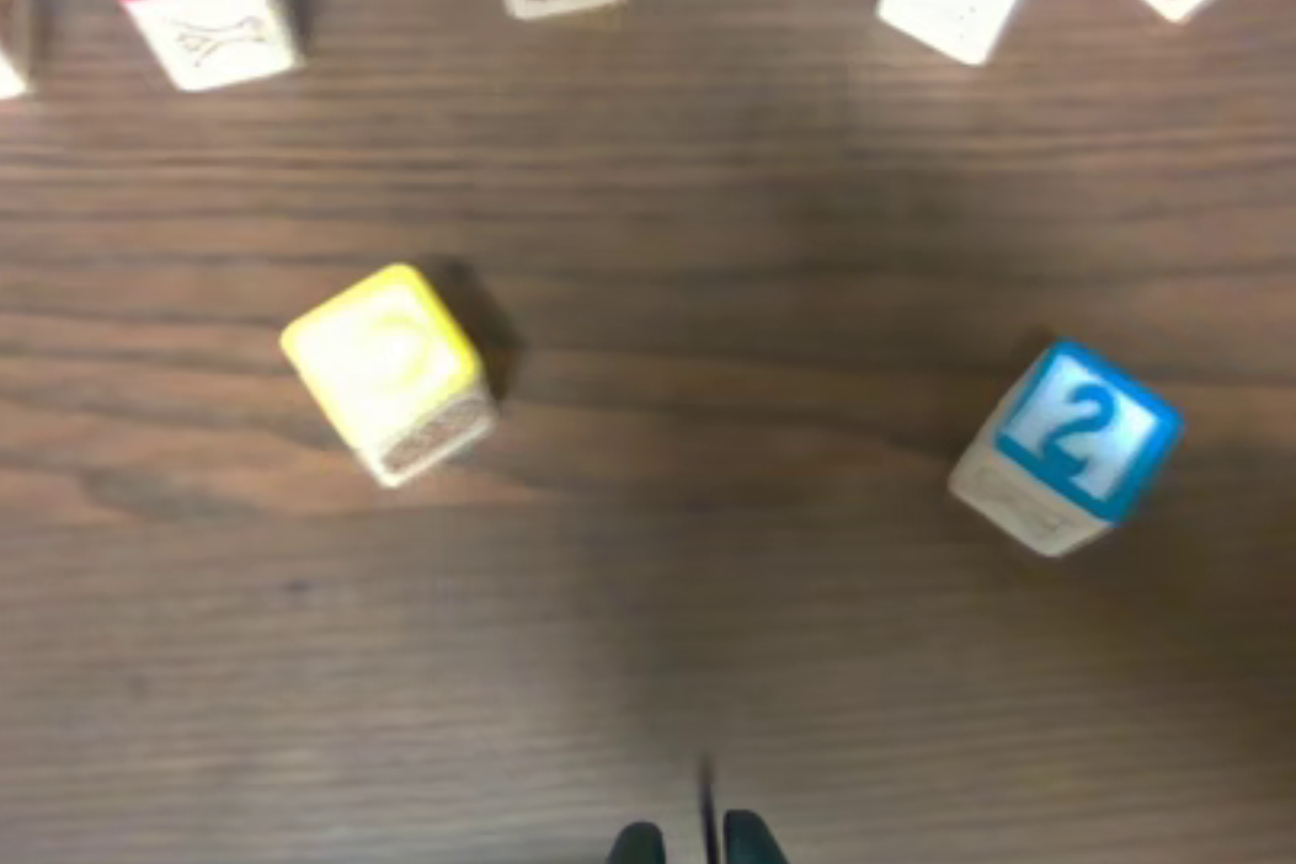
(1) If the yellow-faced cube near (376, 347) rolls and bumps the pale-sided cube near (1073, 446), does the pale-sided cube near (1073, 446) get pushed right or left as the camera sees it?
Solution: right
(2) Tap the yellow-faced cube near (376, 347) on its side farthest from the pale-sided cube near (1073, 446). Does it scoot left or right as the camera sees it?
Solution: right
